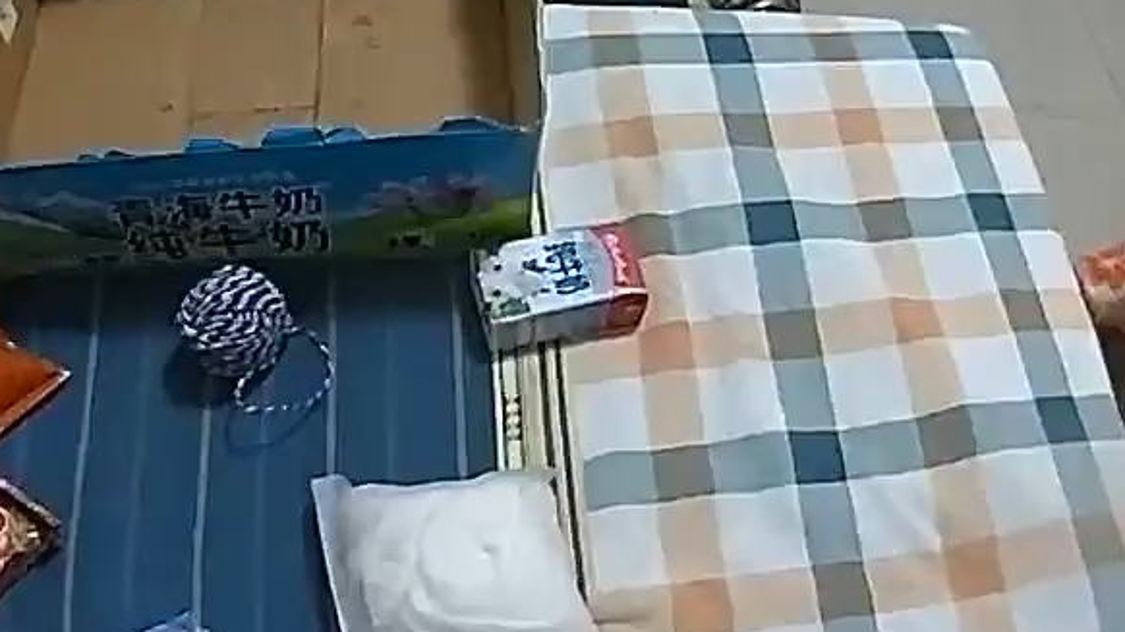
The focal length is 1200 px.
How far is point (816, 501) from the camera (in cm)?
59.4
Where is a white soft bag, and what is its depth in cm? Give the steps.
Pixel: (464, 584)
Endpoints: (335, 611), (566, 541)
Span in the image = sqrt((566 - 335)**2 + (611 - 541)**2) = 241 px
Real span ~ 11.0 cm
Depth = focal length * real span / span in the image = 1200 * 11.0 / 241 = 54.8 cm
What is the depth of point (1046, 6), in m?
1.852
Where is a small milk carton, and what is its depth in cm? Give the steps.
Pixel: (565, 285)
Endpoints: (482, 305), (641, 271)
Span in the image = sqrt((641 - 482)**2 + (305 - 271)**2) = 163 px
Real span ~ 8.7 cm
Depth = focal length * real span / span in the image = 1200 * 8.7 / 163 = 64.0 cm
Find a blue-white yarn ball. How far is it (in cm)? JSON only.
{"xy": [236, 314], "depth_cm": 60.0}
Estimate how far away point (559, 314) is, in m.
0.627
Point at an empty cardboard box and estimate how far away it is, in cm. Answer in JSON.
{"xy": [232, 33], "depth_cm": 75.2}
